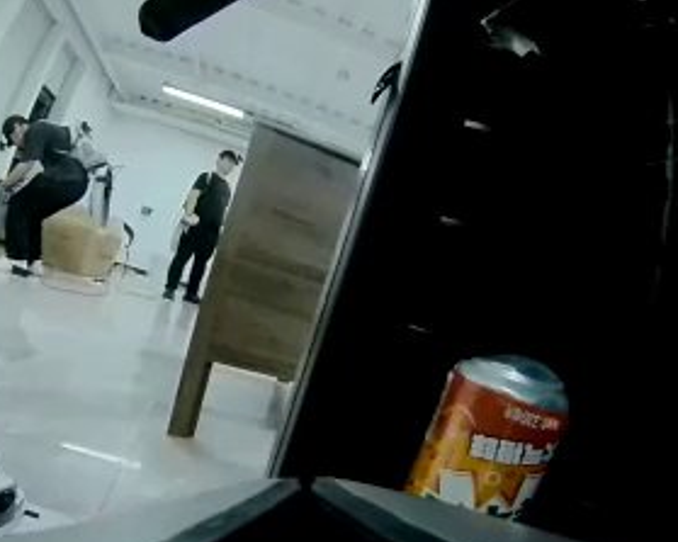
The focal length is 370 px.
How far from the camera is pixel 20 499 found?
179 mm

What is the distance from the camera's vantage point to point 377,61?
10.597 ft

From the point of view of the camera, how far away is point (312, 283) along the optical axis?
0.80 metres

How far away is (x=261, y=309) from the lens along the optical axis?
2.506 ft

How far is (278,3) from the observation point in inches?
107.30

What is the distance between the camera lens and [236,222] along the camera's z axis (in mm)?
738
